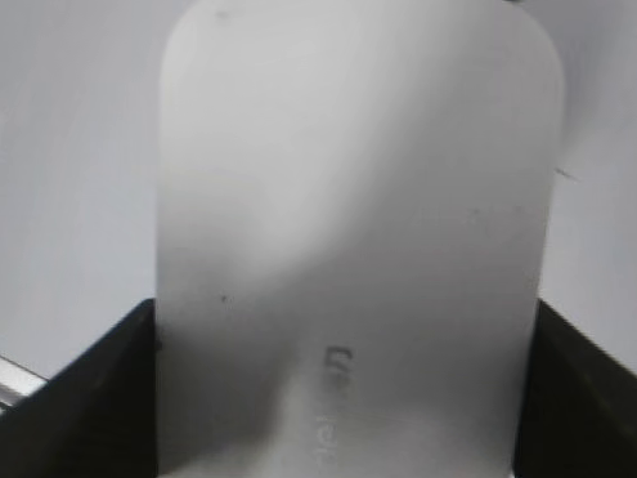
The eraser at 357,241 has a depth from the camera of 98 mm.
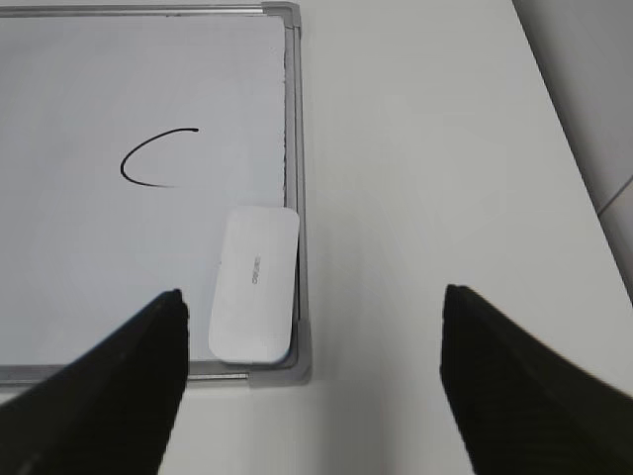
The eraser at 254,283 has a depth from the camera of 375 mm.
